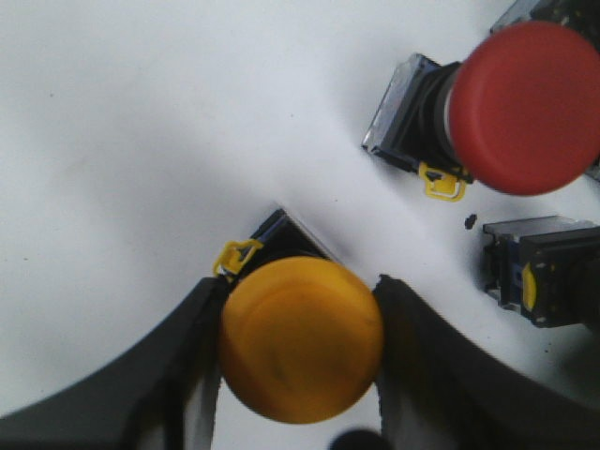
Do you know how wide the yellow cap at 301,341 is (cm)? ~3.9 cm
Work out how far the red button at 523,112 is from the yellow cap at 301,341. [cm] ~7.0 cm
